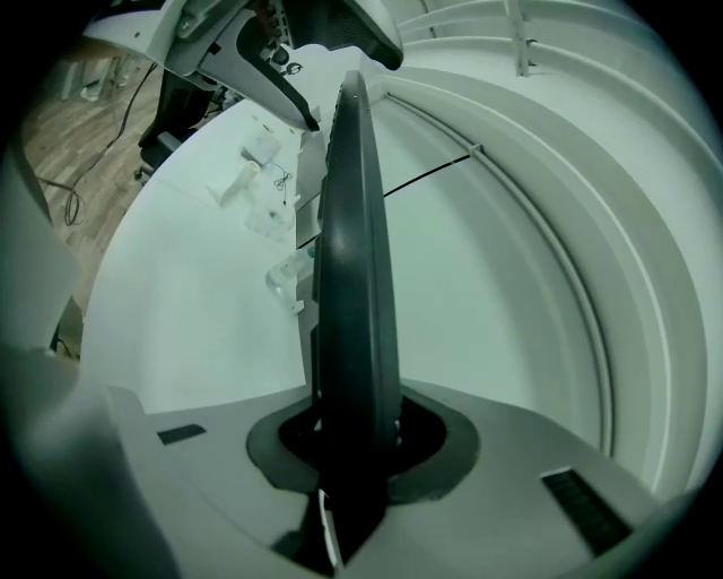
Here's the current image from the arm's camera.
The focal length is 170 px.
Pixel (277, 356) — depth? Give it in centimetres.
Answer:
49.6 centimetres.
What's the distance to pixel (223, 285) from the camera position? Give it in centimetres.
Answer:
40.4 centimetres.
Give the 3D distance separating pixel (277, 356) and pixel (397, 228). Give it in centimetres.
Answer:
74.8 centimetres.
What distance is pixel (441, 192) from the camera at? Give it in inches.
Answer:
29.1 inches.
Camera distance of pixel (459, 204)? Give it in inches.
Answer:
26.9 inches.
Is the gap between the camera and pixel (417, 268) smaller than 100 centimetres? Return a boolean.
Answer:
True
